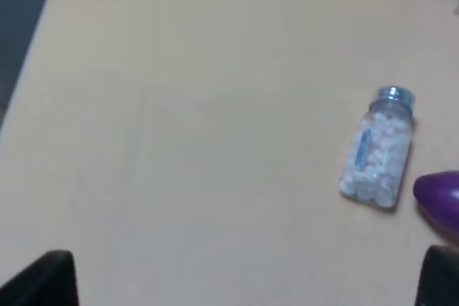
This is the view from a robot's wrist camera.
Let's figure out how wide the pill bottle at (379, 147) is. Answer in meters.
0.041 m
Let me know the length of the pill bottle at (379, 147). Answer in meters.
0.088 m
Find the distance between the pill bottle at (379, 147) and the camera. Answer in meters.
0.385 m
